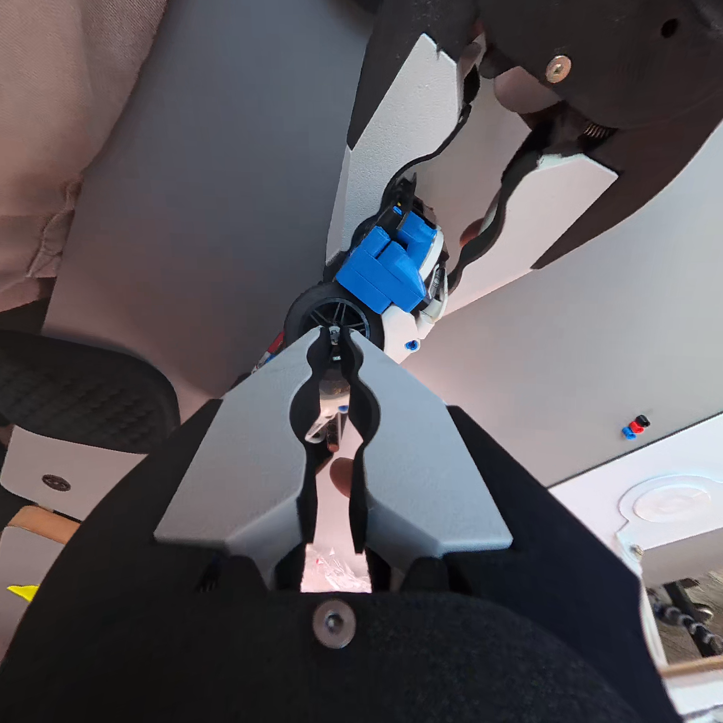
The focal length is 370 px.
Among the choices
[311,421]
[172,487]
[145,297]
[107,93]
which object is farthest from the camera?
[145,297]

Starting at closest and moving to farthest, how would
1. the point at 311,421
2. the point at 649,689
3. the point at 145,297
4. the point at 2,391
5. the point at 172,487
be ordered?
the point at 649,689 → the point at 172,487 → the point at 311,421 → the point at 145,297 → the point at 2,391

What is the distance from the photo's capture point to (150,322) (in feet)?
0.974

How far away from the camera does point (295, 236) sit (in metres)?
0.251

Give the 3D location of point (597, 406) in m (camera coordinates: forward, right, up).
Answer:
(0.328, 0.200, -0.039)

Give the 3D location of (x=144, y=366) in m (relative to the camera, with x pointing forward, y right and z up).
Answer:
(0.318, -0.197, -0.005)

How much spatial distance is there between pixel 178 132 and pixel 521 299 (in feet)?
0.819

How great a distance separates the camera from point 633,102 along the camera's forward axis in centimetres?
10.5

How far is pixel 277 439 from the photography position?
0.270ft

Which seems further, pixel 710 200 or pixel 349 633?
pixel 710 200

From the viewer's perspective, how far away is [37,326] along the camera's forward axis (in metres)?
0.320

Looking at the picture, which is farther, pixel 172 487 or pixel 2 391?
pixel 2 391

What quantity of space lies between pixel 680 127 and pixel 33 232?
1.061 feet

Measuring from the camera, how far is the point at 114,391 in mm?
318

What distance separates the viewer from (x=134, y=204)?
0.793 feet

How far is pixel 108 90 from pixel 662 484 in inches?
20.73

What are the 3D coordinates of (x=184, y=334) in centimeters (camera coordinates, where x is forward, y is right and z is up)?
(30.2, -15.2, 2.2)

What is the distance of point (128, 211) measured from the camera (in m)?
0.244

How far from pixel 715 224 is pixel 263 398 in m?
0.293

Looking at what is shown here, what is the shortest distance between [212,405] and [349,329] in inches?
2.38

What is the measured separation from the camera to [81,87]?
0.169m

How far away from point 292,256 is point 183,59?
120 mm
